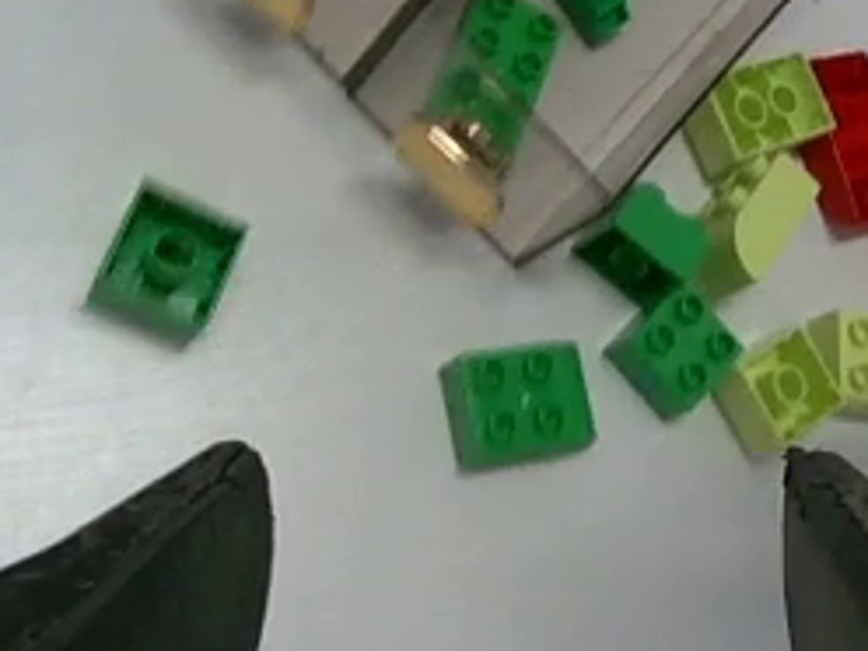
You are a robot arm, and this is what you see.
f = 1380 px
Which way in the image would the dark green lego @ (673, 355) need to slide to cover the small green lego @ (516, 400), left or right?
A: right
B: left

B

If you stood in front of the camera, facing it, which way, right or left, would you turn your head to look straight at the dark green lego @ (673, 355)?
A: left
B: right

A

